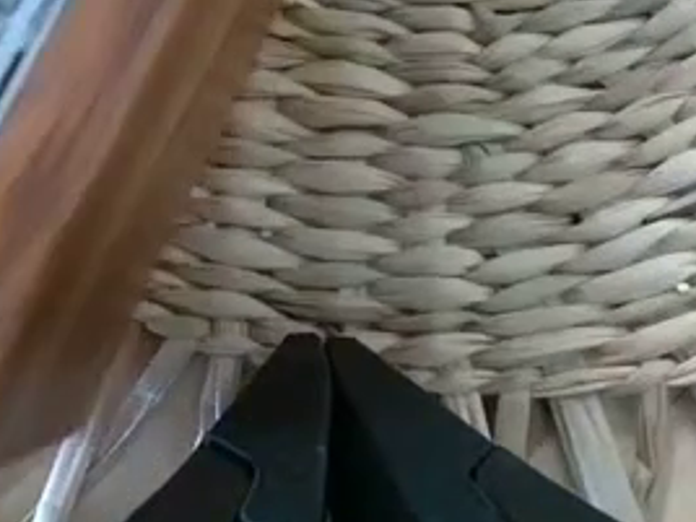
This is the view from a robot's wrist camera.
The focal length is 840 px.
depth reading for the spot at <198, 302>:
10.6 centimeters
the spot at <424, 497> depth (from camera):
6.8 centimeters
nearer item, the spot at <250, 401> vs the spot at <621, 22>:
The spot at <250, 401>
